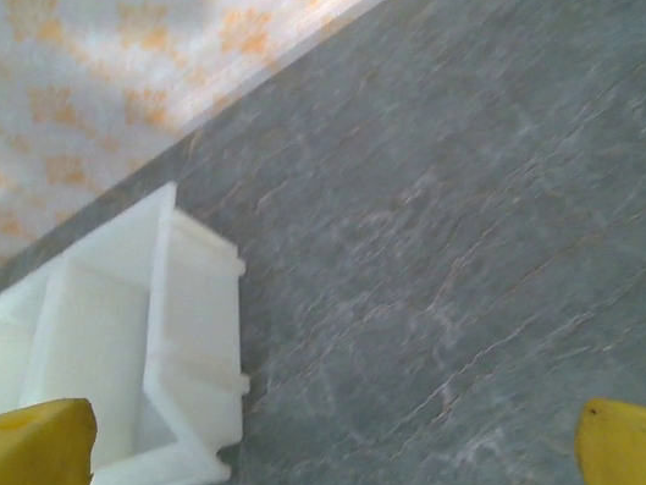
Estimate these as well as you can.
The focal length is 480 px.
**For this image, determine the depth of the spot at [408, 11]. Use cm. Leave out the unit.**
39.3

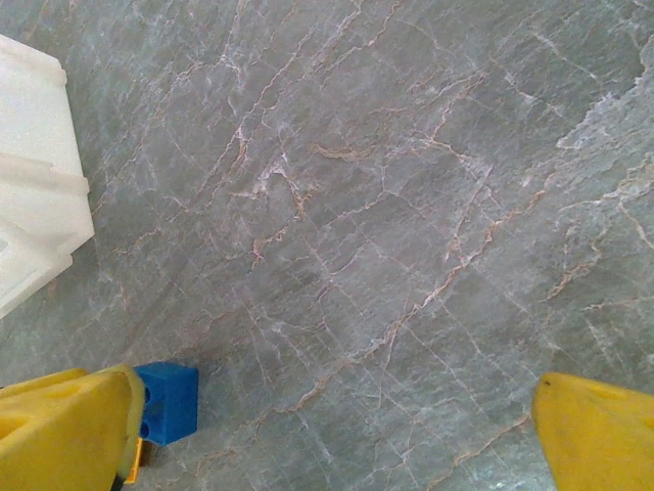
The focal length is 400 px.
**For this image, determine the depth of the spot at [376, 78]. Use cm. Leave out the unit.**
16.0

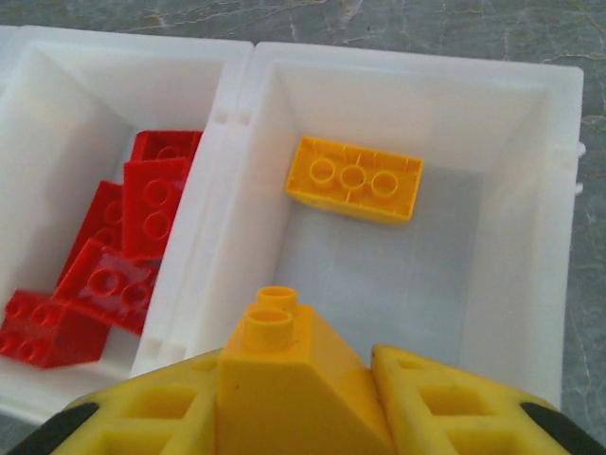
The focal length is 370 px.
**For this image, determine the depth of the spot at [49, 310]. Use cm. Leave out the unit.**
17.3

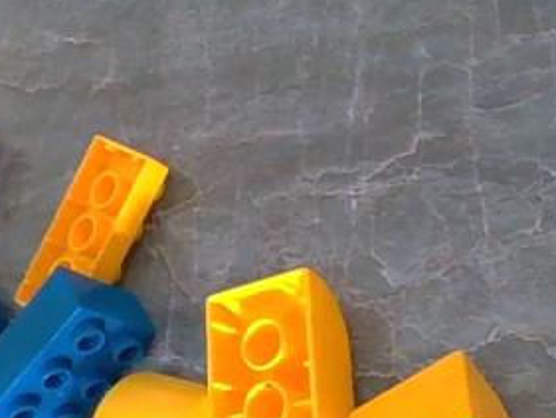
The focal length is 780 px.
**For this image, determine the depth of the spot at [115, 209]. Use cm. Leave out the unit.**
25.7

